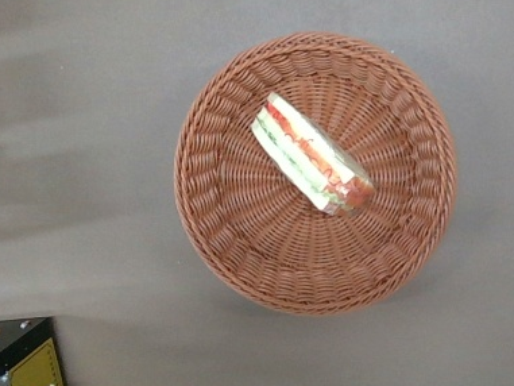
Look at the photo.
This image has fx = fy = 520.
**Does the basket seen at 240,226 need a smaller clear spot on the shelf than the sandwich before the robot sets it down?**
No.

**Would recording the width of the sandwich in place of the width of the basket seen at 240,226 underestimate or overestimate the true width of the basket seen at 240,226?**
Underestimate.

